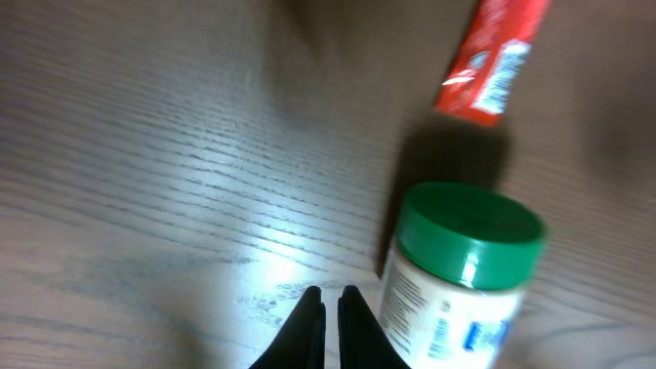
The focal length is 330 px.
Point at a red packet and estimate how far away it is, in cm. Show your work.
Pixel: (495, 47)
Endpoints: (463, 42), (520, 67)
Span in pixels = sqrt((520 - 463)^2 + (67 - 42)^2) = 62 px
True span: about 3.0 cm
Depth = focal length * true span / span in pixels = 330 * 3.0 / 62 = 16.0 cm
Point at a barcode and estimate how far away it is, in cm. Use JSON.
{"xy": [493, 97], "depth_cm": 16.7}
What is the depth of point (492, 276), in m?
0.137
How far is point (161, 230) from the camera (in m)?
0.181
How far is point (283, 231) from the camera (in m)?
0.191
